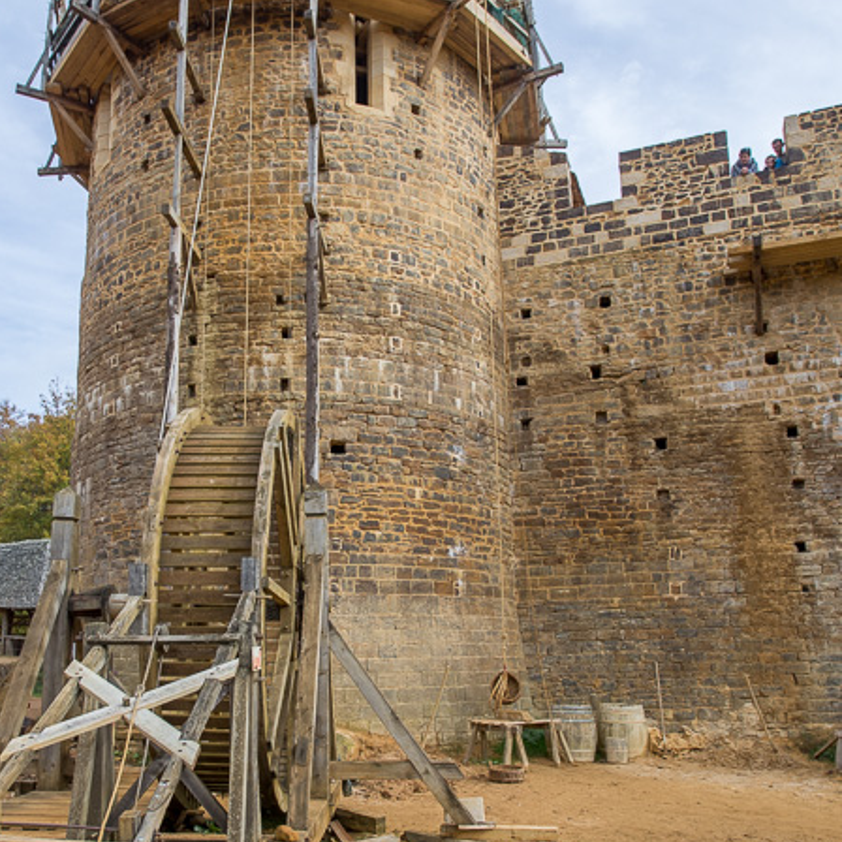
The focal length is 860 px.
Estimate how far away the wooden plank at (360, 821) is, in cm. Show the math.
Endpoints: (333, 818), (386, 827)
Real size: about 42.5 cm
Apparent size = sqrt((386 - 333)^2 + (827 - 818)^2) = 54 px
Depth = focal length * real size / apparent size = 860 * 42.5 / 54 = 676.9 cm
